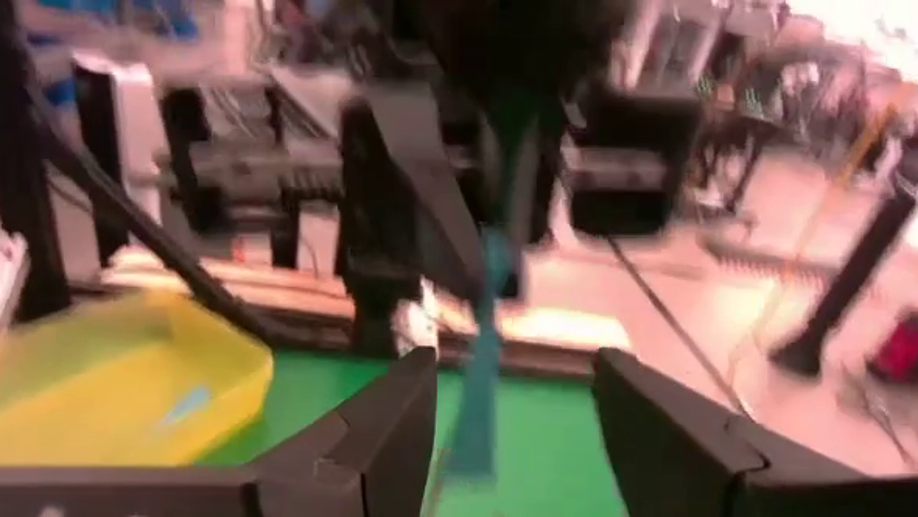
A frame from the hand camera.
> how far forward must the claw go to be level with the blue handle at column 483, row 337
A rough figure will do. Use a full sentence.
Only counting the approach direction, the blue handle at column 483, row 337 is forward of the fingertip plane by 3 centimeters.
